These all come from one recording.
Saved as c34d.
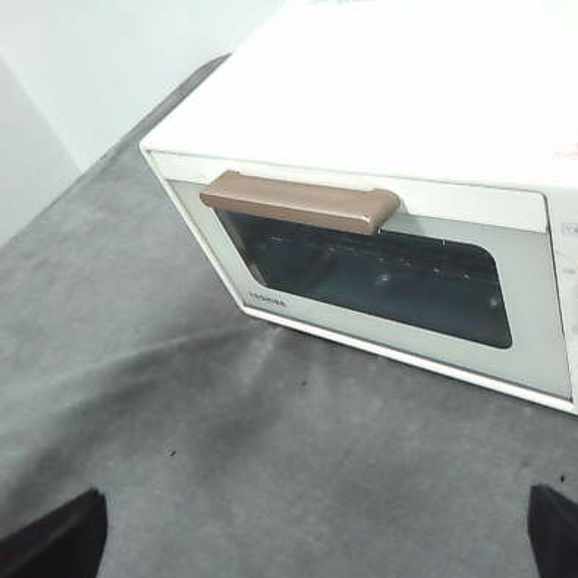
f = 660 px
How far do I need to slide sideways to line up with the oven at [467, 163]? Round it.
right by 7 centimeters
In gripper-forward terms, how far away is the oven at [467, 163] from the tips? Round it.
about 23 centimeters
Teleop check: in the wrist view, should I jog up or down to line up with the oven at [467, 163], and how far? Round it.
up by 4 centimeters
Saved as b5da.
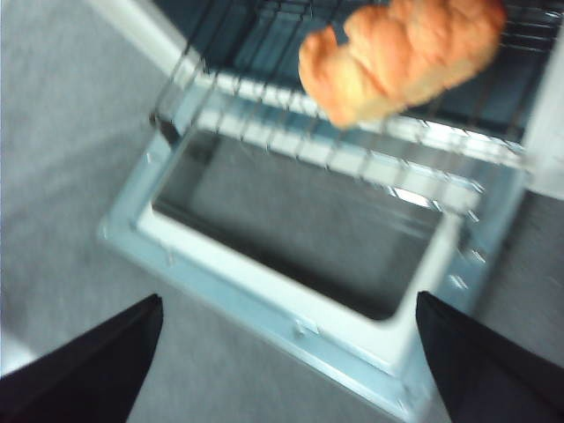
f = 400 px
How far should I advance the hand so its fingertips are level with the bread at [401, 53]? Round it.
about 11 centimeters
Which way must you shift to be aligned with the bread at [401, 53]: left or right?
right
